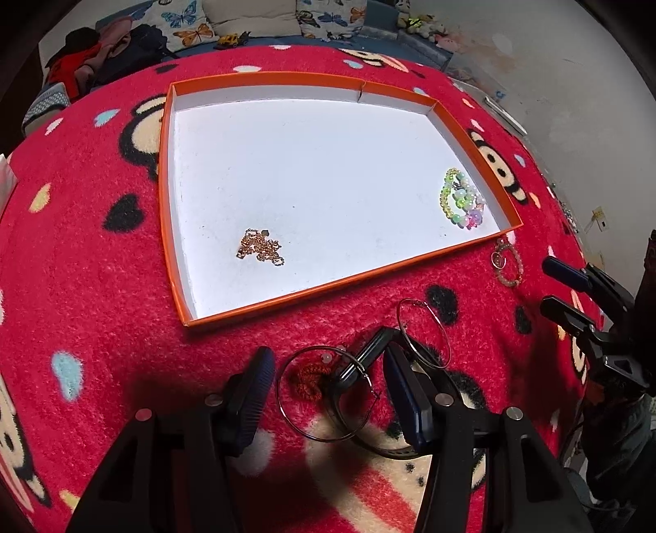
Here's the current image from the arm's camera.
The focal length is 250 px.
The black strap at (x=363, y=360) lies at a distance from point (x=425, y=333) of about 62 millimetres.
Weighing the black strap at (x=363, y=360) against point (x=447, y=279) for camera distance, the nearer is the black strap at (x=363, y=360).
Judging by eye, point (x=261, y=324) is 126 millimetres from the camera.
In camera coordinates, point (x=411, y=164) has a depth of 204 millimetres.
Judging by eye, point (x=149, y=271) is 115 millimetres from the camera.
Checking point (x=411, y=119) against point (x=425, y=333), the farther from the camera turns out to be point (x=411, y=119).
Measured in 3D, the distance from point (x=447, y=279) to point (x=261, y=324) is 139 millimetres.
